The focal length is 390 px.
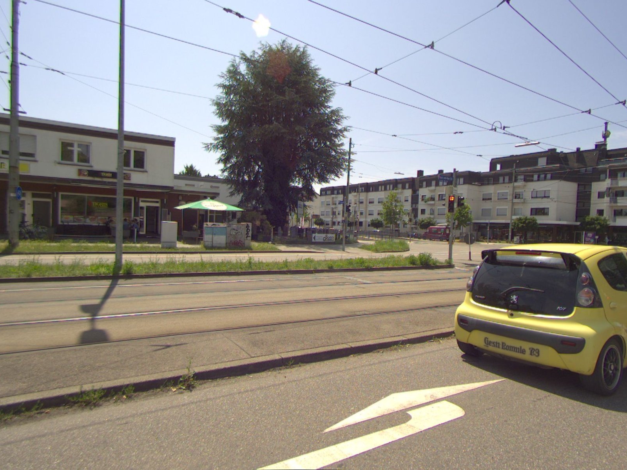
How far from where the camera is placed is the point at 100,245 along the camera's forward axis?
18923mm

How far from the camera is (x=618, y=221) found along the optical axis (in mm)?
59585

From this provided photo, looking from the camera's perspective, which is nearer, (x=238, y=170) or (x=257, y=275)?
(x=257, y=275)

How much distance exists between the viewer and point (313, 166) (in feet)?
122

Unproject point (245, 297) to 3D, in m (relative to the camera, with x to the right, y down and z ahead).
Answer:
(-1.38, 1.19, 7.67)

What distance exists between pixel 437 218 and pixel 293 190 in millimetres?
44875

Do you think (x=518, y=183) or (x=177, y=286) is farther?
(x=518, y=183)

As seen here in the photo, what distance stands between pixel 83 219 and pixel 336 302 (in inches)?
957

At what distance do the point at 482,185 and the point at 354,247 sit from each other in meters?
54.9

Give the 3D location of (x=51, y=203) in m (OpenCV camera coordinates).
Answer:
(-17.11, -1.97, 24.67)

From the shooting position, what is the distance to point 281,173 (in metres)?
38.1

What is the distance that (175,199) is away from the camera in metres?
30.0

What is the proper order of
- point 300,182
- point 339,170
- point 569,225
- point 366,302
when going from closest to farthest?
point 366,302 < point 300,182 < point 339,170 < point 569,225

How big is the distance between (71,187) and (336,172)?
23929 millimetres

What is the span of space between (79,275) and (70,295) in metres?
2.22

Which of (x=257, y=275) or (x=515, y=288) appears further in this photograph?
(x=257, y=275)

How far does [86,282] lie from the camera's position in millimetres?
8622

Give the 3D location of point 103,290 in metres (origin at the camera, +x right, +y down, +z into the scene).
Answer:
(-4.28, 1.10, 7.74)

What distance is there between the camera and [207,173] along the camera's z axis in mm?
57930

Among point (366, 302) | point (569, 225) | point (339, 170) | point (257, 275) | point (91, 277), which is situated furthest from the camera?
point (569, 225)

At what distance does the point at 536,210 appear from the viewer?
216ft

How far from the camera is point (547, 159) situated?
6731 centimetres

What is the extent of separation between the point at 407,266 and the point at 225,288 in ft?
28.1
